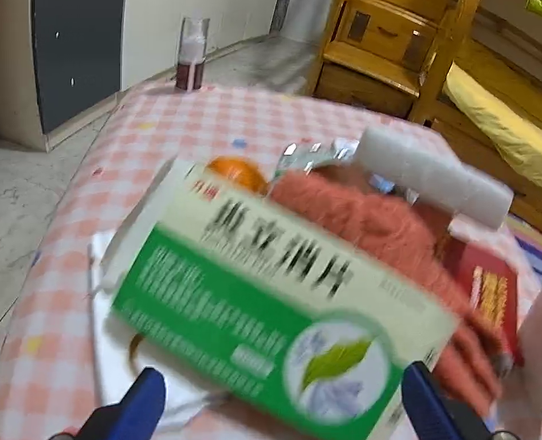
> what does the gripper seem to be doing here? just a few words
picking up or placing a box
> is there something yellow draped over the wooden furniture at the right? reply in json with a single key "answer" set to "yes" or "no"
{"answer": "yes"}
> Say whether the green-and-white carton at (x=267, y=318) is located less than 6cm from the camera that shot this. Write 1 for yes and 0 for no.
0
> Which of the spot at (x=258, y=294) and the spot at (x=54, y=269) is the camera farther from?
the spot at (x=54, y=269)
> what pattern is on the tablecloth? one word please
checked
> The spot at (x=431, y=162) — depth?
19.4cm
